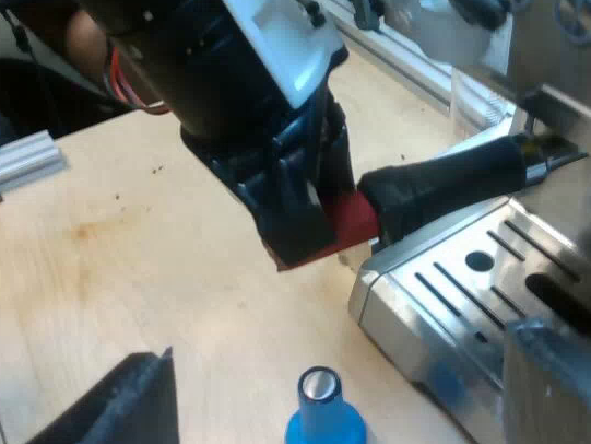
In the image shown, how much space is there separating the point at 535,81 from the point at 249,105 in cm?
11.4

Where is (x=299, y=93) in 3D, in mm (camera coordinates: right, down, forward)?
(2, -44, 229)

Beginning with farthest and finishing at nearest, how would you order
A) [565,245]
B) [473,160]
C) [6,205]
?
[6,205] > [565,245] > [473,160]

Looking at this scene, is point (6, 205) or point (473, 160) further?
point (6, 205)

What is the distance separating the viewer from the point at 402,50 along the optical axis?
26.97 inches

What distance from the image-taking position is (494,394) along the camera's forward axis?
37.0 centimetres

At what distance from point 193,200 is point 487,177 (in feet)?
1.124

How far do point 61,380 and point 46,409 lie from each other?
0.023 m

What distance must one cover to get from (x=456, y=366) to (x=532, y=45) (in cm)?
20.4

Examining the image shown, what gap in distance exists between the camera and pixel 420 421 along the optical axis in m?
0.423

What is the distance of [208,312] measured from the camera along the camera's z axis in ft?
1.645

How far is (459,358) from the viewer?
0.389 m

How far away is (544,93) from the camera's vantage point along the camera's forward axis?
0.837 ft

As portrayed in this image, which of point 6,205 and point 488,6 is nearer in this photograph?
point 488,6

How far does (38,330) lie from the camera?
0.504 metres

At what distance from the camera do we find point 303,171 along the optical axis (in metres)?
0.228

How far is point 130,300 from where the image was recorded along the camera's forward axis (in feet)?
1.697

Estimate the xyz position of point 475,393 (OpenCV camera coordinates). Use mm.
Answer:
(102, 97, 375)

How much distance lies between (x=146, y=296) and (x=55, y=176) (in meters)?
0.186

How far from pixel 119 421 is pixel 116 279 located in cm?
46.1

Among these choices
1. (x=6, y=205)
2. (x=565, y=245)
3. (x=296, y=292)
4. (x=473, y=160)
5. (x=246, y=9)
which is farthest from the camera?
(x=6, y=205)

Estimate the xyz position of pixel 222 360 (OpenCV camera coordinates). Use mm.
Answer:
(-51, 97, 470)

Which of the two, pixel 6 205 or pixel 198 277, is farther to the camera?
pixel 6 205
